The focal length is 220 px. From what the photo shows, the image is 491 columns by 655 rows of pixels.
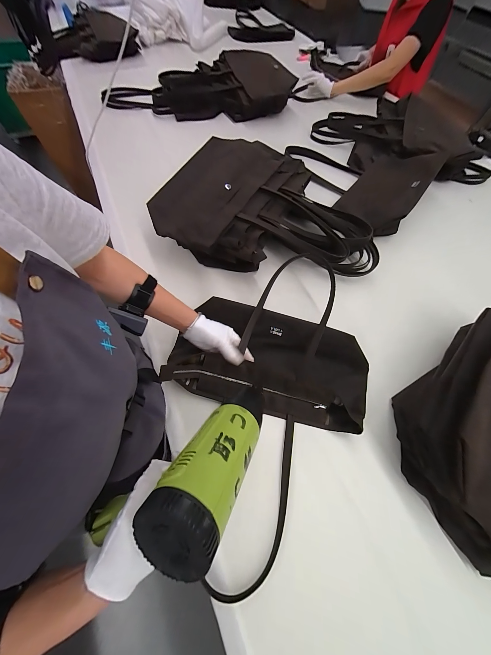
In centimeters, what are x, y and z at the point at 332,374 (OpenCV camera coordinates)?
(19.2, 10.4, 49.7)

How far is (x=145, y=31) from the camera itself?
1086mm

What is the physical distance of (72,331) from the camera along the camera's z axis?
0.201 meters

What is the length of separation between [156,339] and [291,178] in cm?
59.0

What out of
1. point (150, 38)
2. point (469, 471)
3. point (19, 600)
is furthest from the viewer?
point (150, 38)

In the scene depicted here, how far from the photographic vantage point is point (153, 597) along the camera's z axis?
0.853 metres

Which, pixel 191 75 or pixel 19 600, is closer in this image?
pixel 19 600

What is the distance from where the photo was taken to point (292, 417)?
457mm

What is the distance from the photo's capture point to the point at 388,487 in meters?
0.425

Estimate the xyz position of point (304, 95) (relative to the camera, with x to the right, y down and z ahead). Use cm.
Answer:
(27.0, -106.1, 102.8)

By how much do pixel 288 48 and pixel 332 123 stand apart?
91.7cm

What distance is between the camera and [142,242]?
0.638 metres

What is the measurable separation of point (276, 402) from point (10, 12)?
2347mm

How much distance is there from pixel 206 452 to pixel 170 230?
49.3cm

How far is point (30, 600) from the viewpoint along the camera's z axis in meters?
0.209

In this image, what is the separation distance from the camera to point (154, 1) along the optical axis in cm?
105.3

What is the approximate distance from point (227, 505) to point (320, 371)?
35.9 centimetres

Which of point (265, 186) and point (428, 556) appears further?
point (265, 186)

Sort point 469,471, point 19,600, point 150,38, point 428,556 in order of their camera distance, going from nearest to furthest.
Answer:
point 19,600 < point 469,471 < point 428,556 < point 150,38

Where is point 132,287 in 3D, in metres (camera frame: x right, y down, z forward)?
(-0.194, -0.069, 0.386)

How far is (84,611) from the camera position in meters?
0.197

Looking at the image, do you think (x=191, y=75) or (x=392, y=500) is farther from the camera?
(x=191, y=75)

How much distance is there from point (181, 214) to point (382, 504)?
0.745m
